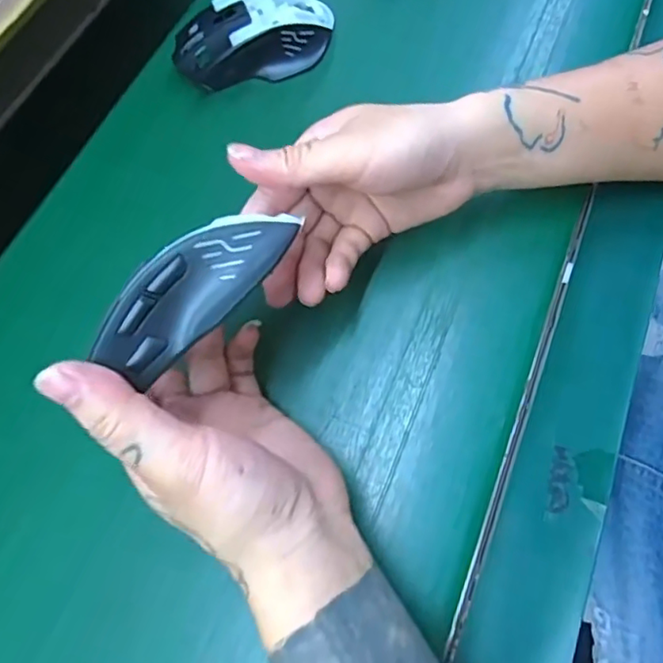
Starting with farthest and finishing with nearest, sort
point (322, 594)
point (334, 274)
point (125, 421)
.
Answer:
point (334, 274) → point (322, 594) → point (125, 421)

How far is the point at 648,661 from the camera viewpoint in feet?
1.292

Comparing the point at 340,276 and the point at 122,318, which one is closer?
the point at 122,318

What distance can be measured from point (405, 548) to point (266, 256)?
0.547 feet

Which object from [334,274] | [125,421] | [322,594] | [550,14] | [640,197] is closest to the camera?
[125,421]

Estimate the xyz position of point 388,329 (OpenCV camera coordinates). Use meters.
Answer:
(0.036, -0.005, 0.339)

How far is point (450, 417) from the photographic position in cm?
32.4

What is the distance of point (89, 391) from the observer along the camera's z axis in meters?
0.227

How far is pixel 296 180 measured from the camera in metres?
0.262

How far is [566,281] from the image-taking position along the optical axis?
334mm

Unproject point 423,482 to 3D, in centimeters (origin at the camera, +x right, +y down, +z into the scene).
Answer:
(5.2, 7.4, 31.9)

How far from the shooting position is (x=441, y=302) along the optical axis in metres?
0.338

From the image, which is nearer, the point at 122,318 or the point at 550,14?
the point at 122,318

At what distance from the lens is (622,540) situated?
416mm

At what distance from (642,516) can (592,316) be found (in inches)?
7.04

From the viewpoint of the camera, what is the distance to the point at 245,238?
0.248m

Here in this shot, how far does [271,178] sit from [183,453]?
118 millimetres

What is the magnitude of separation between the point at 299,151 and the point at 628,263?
0.696 ft

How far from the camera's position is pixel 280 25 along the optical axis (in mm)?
374

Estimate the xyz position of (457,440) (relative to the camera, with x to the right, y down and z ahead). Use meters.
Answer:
(0.071, 0.054, 0.321)

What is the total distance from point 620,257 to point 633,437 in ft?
0.556

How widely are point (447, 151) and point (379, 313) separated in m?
0.110
